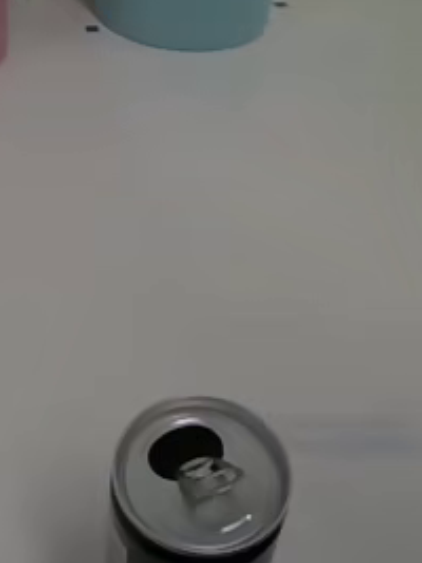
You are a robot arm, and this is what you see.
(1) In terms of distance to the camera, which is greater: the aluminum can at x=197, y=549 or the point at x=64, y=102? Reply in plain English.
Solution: Looking at the aluminum can at x=197, y=549 and the point at x=64, y=102, the one further back is the point at x=64, y=102.
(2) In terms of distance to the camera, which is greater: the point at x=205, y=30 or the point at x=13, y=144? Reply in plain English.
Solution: Looking at the point at x=205, y=30 and the point at x=13, y=144, the one further back is the point at x=205, y=30.
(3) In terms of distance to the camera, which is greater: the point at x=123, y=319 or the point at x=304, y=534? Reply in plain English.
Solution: Looking at the point at x=123, y=319 and the point at x=304, y=534, the one further back is the point at x=123, y=319.
